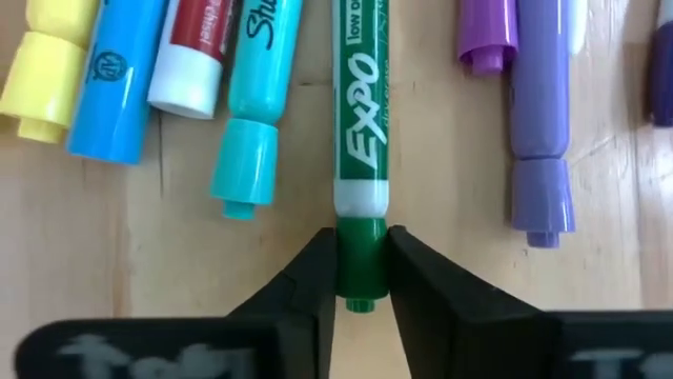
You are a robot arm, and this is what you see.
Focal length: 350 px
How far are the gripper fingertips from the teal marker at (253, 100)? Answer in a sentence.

The distance from the fingertips to the teal marker at (253, 100) is 56 millimetres.

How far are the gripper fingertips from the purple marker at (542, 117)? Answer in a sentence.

The distance from the fingertips to the purple marker at (542, 117) is 67 millimetres.

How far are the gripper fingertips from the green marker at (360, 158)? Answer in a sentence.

The distance from the fingertips to the green marker at (360, 158) is 30 millimetres.

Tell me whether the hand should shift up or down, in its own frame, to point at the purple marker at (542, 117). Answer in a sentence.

For pointing at the purple marker at (542, 117), the required vertical shift in the gripper's own frame is up.

